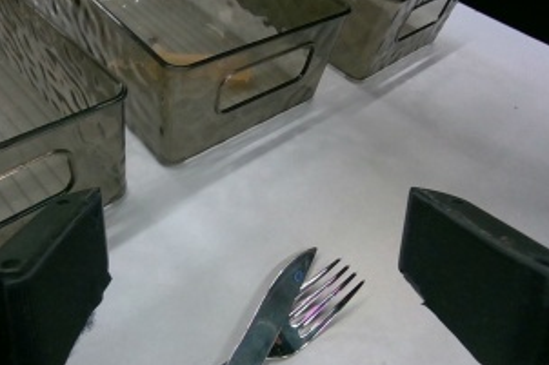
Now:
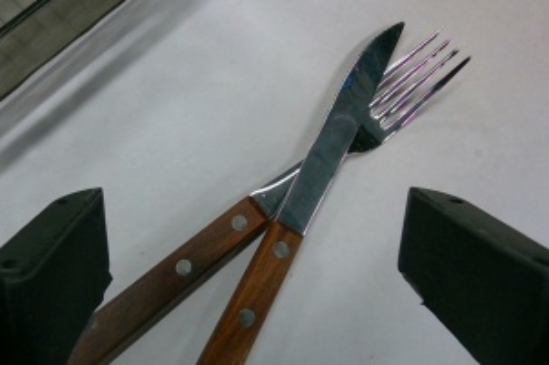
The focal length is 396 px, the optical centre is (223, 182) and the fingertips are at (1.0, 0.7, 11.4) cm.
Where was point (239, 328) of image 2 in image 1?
out of view
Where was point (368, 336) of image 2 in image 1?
out of view
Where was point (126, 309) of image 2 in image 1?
out of view
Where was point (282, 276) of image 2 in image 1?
out of view
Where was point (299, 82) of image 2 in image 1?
[231, 289]
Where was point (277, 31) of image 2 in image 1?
[216, 245]
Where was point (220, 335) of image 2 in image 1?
out of view
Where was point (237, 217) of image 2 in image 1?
out of view
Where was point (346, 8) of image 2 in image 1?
[272, 232]
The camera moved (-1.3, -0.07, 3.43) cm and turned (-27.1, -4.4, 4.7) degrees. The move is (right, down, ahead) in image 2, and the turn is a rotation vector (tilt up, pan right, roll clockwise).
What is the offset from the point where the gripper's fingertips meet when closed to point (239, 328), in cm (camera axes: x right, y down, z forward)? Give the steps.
Match in image 1: out of view, so can't triangulate
Depth: about 14.4 cm
Right of the camera = (x - centre x) * depth / focal length = (239 - 223) * 14.4 / 396 = 0.6 cm
Down from the camera = (y - centre y) * depth / focal length = (328 - 182) * 14.4 / 396 = 5.3 cm
From the fingertips = (right, down, depth) - fingertips = (0.6, 5.3, 14.4) - (1.0, 0.7, 11.4) = (-0.4, 4.6, 3.0) cm
If I closed now, would that point be between the fingertips? no
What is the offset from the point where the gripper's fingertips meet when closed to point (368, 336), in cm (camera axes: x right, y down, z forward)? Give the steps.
Match in image 1: out of view, so can't triangulate
Depth: about 15.2 cm
Right of the camera = (x - centre x) * depth / focal length = (368 - 223) * 15.2 / 396 = 5.6 cm
Down from the camera = (y - centre y) * depth / focal length = (336 - 182) * 15.2 / 396 = 5.9 cm
From the fingertips = (right, down, depth) - fingertips = (5.6, 5.9, 15.2) - (1.0, 0.7, 11.4) = (4.6, 5.2, 3.8) cm
If I closed now, would that point be between the fingertips? no
